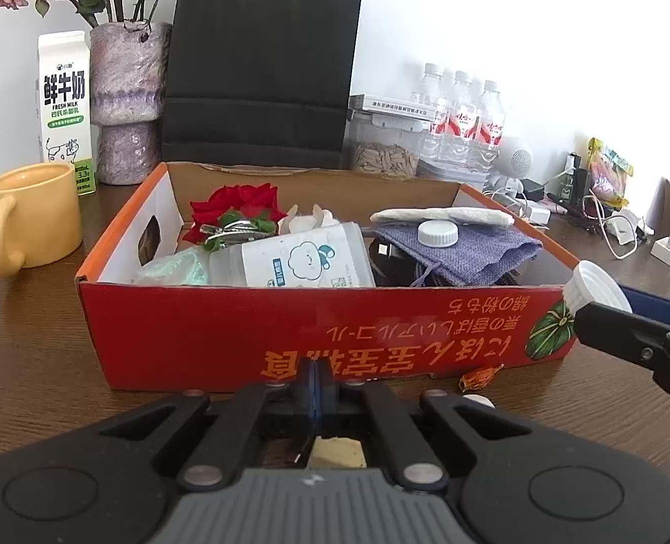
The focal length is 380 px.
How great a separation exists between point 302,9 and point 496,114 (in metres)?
0.40

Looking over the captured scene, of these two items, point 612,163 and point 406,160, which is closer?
point 406,160

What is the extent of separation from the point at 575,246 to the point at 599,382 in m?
0.37

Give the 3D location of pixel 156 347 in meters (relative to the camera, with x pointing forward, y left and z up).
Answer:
(0.163, 0.085, -0.036)

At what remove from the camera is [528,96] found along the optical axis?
25.20 inches

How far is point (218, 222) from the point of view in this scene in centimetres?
19.7

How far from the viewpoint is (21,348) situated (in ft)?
0.59

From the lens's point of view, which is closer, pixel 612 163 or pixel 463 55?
pixel 463 55

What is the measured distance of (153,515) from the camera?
0.143 feet

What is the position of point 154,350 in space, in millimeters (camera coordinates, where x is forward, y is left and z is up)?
(164, 86, -38)

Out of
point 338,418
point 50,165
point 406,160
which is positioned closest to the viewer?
point 338,418

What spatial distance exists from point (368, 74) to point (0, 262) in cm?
58.7

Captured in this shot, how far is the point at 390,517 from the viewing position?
4.8 cm

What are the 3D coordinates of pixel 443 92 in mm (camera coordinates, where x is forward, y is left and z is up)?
(586, -193, 312)

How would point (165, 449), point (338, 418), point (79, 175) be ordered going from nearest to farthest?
point (165, 449)
point (338, 418)
point (79, 175)

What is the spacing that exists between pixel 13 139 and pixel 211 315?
2.184 ft

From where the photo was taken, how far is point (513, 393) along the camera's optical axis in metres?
0.22

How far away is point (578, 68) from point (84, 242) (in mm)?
962

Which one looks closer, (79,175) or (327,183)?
(327,183)

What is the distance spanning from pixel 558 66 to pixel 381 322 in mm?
788

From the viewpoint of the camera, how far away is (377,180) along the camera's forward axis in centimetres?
38.8

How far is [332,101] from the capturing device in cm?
48.0

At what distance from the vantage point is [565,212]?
712 millimetres
